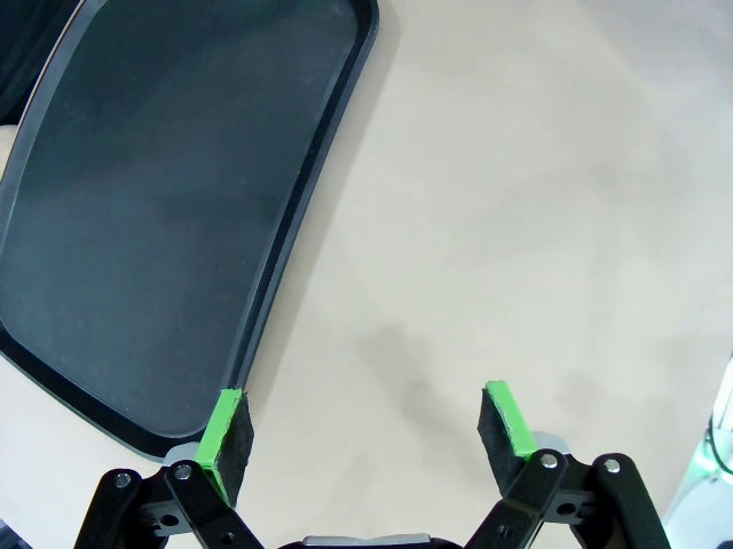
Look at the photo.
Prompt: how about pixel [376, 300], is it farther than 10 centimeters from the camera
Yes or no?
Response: yes

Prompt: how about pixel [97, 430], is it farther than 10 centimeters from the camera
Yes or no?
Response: yes

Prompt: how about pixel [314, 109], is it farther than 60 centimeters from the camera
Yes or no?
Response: no

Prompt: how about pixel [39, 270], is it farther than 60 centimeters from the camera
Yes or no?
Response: no

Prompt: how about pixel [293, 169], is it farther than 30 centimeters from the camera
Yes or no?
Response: no

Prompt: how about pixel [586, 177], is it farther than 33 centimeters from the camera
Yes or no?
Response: no

